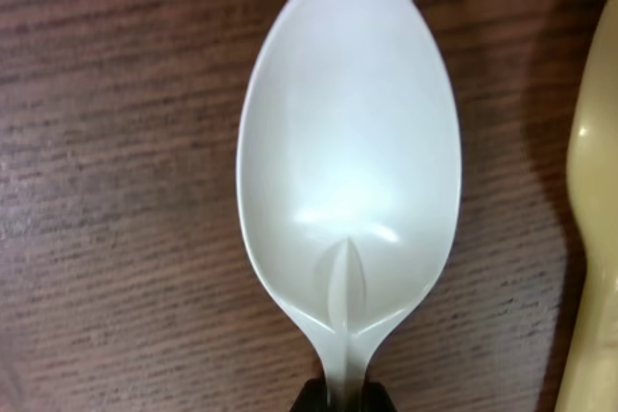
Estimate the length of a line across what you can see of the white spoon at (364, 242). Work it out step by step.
Physical span ≈ 3.9 cm
Opposite edges: (245, 242), (451, 242)
Span in the image = 451 − 245 = 206 px
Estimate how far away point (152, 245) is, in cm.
8.5
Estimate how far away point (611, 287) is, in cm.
8.8
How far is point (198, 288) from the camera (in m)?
0.088
